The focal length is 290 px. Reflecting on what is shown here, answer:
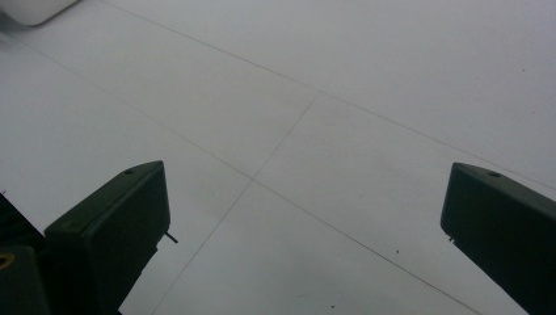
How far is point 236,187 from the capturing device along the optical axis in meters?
0.198

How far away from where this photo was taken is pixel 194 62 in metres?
0.266

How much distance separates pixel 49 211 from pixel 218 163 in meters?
0.125

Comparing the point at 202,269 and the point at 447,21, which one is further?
the point at 447,21

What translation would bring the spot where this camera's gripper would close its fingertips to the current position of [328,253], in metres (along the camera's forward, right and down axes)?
(0.058, 0.022, 0.051)

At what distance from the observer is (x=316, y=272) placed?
166 mm

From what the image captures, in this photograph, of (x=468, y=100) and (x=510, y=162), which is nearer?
(x=510, y=162)

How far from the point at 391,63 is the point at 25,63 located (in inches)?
14.02

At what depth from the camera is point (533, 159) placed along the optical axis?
0.612 feet

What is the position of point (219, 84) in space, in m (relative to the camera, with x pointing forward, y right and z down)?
(0.248, -0.050, -0.063)

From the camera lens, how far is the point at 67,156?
22.5 centimetres

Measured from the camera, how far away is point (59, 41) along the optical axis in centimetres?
30.1

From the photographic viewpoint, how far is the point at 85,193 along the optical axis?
0.680 ft

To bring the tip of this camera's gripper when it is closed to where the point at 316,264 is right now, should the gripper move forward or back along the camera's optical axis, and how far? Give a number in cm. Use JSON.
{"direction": "forward", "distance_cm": 5.6}

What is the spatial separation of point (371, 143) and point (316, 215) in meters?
0.067

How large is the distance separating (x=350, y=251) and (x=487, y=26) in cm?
23.8

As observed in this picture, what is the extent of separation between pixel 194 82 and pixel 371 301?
0.706 ft

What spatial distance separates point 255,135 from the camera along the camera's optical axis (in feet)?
0.716

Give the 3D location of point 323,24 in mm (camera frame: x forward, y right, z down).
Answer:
(275, 44, -128)

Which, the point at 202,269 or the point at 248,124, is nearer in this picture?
the point at 202,269

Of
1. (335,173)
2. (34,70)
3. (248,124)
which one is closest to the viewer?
(335,173)

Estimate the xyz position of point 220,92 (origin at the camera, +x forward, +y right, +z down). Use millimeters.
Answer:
(243, -48, -55)

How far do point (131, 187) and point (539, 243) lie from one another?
0.099 m

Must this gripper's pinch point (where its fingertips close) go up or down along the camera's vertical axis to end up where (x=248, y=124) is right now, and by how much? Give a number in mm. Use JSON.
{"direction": "up", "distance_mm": 32}

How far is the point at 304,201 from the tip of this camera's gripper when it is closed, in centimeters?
8.0

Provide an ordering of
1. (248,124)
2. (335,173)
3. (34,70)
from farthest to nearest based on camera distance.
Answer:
(34,70), (248,124), (335,173)

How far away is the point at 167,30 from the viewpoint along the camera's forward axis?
11.54 inches
